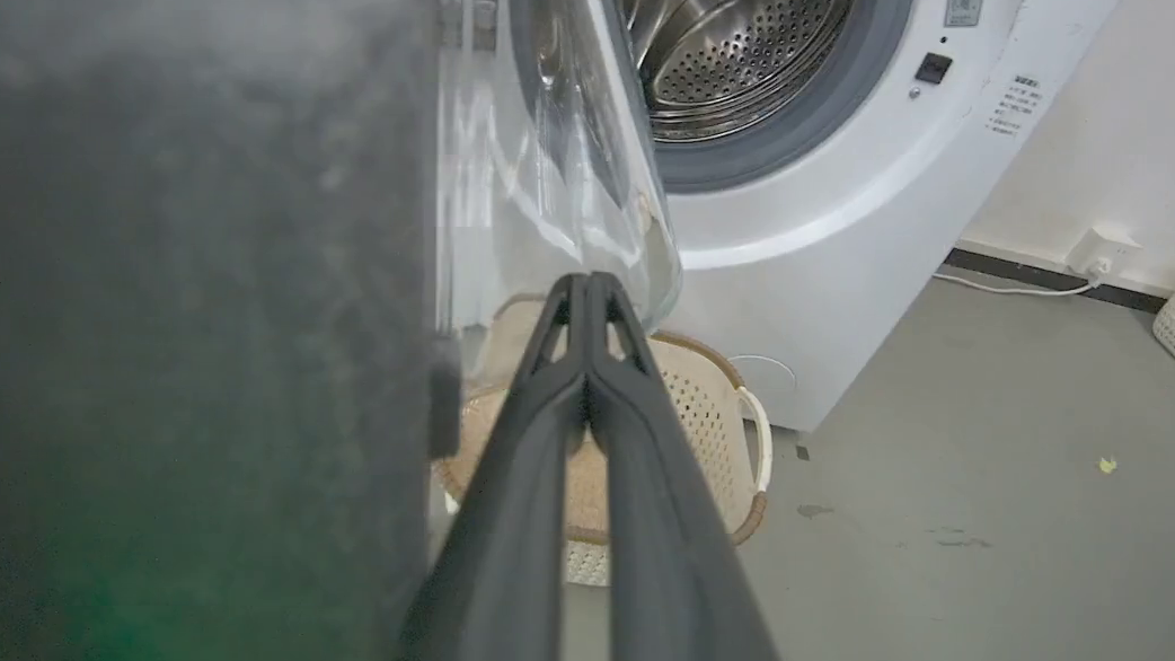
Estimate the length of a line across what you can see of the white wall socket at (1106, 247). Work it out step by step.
Physical size ≈ 11.6 cm
Edges: (1084, 275), (1121, 230)
Size in the image = sqrt((1121 - 1084)^2 + (275 - 230)^2) = 58 px
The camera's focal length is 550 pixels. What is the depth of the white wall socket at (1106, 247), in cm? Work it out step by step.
Depth = focal length * physical size / size in the image = 550 * 11.6 / 58 = 110.0 cm
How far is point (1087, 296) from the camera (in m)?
1.15
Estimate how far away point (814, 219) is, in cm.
53.1
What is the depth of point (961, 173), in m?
0.47
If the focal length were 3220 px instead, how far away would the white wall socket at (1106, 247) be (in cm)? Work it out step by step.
Depth = focal length * physical size / size in the image = 3220 * 11.6 / 58 = 644.0 cm
